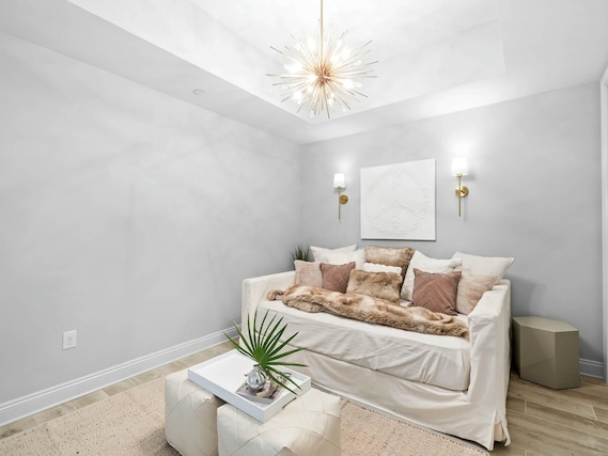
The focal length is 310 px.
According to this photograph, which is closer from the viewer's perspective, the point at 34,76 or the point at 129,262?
the point at 34,76

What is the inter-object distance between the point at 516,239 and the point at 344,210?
1.80m

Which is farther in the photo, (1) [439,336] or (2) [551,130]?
(2) [551,130]

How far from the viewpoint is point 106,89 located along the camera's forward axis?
2.37 meters

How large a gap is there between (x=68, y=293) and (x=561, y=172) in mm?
3879

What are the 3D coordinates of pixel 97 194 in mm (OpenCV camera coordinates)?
(-1517, -244, 2328)

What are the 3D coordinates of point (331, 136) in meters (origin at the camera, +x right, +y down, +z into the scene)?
(0.35, -1.14, 3.83)

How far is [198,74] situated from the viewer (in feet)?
7.89

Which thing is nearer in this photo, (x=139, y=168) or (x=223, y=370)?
(x=223, y=370)

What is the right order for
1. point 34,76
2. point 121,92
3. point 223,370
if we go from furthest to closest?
point 121,92 > point 34,76 > point 223,370

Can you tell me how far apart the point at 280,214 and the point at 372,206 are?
1.15 metres

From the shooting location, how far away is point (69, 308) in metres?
2.19

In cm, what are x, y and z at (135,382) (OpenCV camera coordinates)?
(-128, 118, 240)

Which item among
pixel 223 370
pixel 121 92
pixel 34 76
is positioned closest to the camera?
pixel 223 370

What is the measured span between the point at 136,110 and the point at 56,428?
224 cm

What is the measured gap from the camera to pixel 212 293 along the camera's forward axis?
3132 millimetres

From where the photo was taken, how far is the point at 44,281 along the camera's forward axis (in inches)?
81.9

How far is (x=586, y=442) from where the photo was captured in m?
1.62

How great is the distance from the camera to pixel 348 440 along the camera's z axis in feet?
5.57

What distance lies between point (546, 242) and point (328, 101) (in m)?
2.16

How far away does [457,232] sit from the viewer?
2.99 m

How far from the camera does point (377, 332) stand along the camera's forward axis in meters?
2.01

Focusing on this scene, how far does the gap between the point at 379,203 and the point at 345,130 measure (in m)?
0.95
